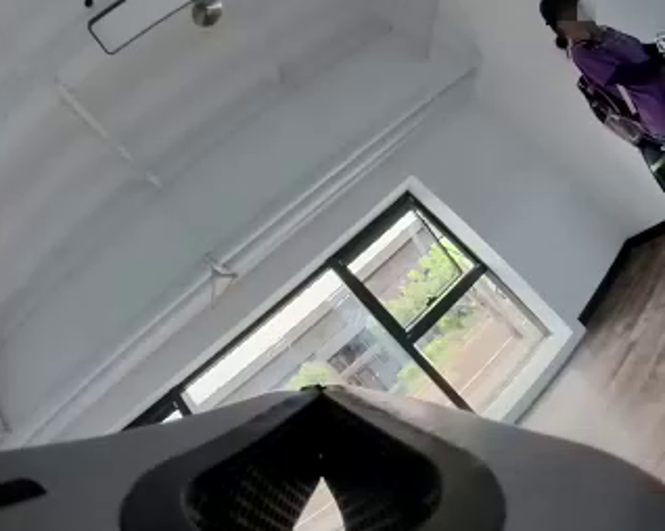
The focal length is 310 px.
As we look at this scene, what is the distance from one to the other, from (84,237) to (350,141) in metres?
2.216

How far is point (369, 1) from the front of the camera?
222.3cm

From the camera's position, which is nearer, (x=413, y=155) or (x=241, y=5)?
(x=241, y=5)

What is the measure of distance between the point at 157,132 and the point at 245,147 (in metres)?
0.670

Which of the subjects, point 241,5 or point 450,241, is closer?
point 241,5

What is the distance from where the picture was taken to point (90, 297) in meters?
2.037

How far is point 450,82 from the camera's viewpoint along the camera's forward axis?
2.003 meters

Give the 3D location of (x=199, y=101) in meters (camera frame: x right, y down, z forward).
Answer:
(-0.984, -1.206, 2.033)

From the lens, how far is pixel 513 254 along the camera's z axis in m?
2.056

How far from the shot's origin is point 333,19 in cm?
218.7

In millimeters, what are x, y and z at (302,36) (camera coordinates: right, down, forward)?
(-232, -1834, 2146)

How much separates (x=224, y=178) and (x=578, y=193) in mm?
2745

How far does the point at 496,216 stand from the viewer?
6.939 ft

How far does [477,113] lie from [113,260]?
312.6 centimetres

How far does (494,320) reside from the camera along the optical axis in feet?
7.646

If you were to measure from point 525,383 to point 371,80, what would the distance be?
101.06 inches

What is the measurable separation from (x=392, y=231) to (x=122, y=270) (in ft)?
6.907

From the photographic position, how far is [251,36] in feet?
6.181

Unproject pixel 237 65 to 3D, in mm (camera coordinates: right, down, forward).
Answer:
(-702, -1473, 2004)

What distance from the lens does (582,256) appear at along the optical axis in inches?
79.18
